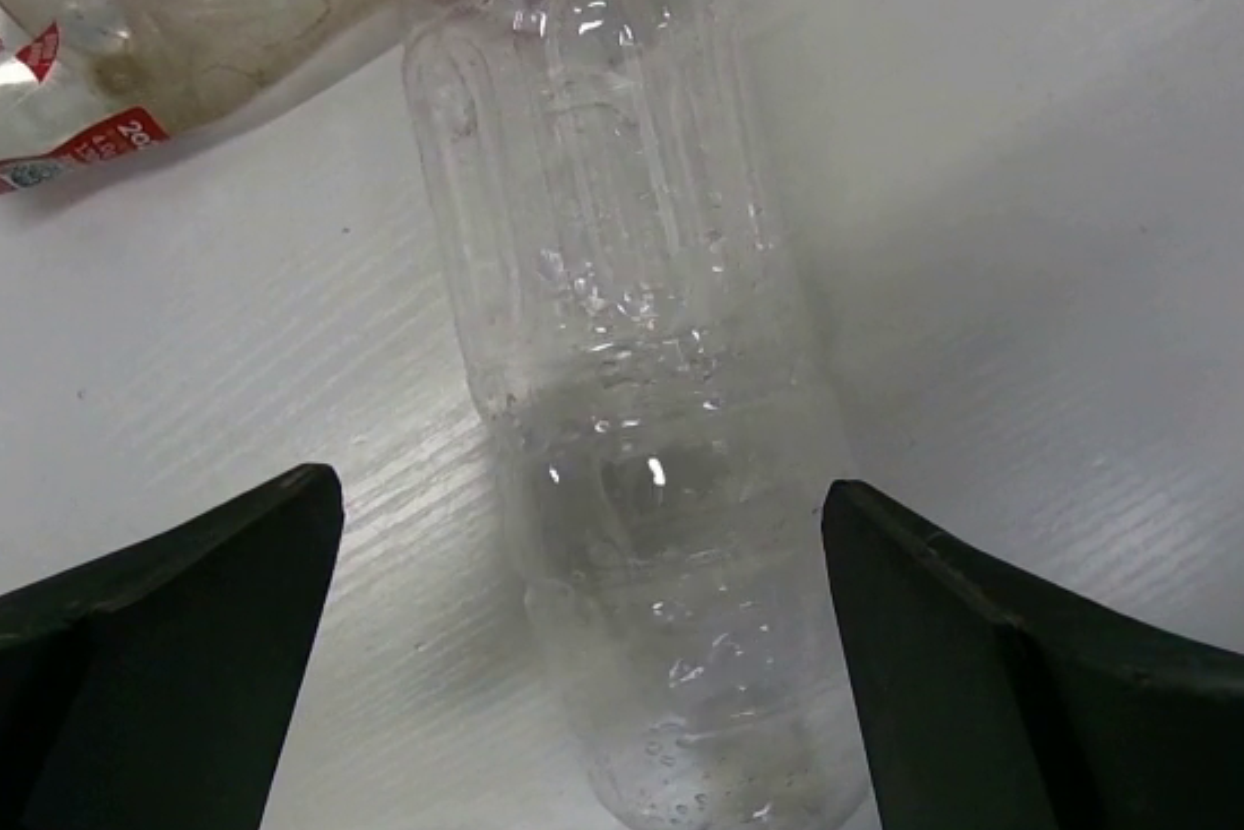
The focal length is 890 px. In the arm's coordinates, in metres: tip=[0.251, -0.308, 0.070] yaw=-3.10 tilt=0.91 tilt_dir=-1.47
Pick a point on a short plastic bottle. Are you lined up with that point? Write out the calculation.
Short plastic bottle: pixel (650, 390)
Going straight down, the gripper lands at: (604, 476)
Gap right in the image ≈ 0.011 m
Gap up in the image ≈ 0.020 m
Image right, in the arm's axes = (cos(yaw), sin(yaw)) = (cos(-3.10), sin(-3.10)) = (-0.999, -0.042)
Image up, in the arm's axes = (-sin(yaw), cos(yaw)) = (0.042, -0.999)
Move = gap right · image right + gap up · image up = 0.011 · (-0.999, -0.042) + 0.020 · (0.042, -0.999) = (-0.010, -0.020) m
Goal = tip + move = (0.251, -0.308) + (-0.010, -0.020) = (0.241, -0.328) m
Distance to move = √((-0.010)² + (-0.020)²) = 0.022 m
Lined up (within 0.02 m)? 0.022 ≥ 0.02, so no
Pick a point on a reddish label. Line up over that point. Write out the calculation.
Reddish label: pixel (132, 130)
Going straight down, the gripper lands at: (604, 476)
Gap right in the image ≈ -0.104 m
Gap up in the image ≈ 0.076 m
Image right, in the arm's axes = (cos(yaw), sin(yaw)) = (cos(-3.10), sin(-3.10)) = (-0.999, -0.042)
Image up, in the arm's axes = (-sin(yaw), cos(yaw)) = (0.042, -0.999)
Move = gap right · image right + gap up · image up = -0.104 · (-0.999, -0.042) + 0.076 · (0.042, -0.999) = (0.107, -0.072) m
Goal = tip + move = (0.251, -0.308) + (0.107, -0.072) = (0.358, -0.380) m
Distance to move = √(0.107² + (-0.072)²) = 0.129 m
Lined up already (within 0.02 m)? 0.129 ≥ 0.02, so no
